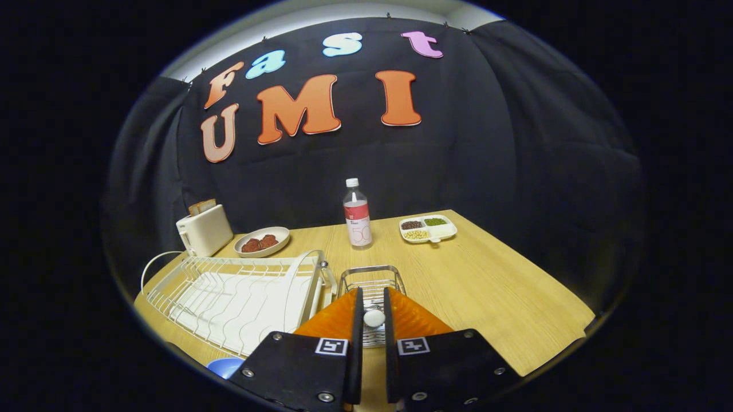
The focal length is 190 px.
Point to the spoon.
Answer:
[374,317]

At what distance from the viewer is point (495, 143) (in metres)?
0.644

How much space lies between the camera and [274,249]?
1.487 feet

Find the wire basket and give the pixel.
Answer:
[371, 276]

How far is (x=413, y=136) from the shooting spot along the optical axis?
641 mm

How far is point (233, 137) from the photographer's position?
1.940 feet

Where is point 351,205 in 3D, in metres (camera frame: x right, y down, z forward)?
(-0.045, -0.020, 0.413)

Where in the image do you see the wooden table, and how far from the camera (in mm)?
(504, 297), 215 mm

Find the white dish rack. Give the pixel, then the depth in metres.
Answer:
[229,294], 0.268 metres

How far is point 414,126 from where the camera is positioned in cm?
62.7

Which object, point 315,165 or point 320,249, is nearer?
point 320,249

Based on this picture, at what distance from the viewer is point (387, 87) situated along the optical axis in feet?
1.852

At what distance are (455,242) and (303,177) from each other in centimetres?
58.7

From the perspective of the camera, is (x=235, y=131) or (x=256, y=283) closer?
(x=256, y=283)

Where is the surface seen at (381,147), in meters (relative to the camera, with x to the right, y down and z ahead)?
(0.033, -0.278, 0.654)

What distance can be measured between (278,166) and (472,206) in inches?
33.15

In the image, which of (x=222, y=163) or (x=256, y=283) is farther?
(x=222, y=163)

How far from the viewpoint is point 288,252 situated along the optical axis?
0.471 meters

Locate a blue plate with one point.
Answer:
(224, 366)

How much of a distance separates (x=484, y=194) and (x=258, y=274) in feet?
2.909

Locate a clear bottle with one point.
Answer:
[357,214]

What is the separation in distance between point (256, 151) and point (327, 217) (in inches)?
17.42

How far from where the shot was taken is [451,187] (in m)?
0.715
